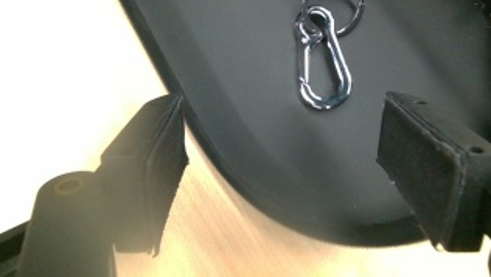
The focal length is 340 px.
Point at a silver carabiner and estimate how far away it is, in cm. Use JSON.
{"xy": [309, 38], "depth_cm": 16.3}
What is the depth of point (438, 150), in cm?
7.3
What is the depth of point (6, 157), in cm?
15.8
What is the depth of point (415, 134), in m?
0.08
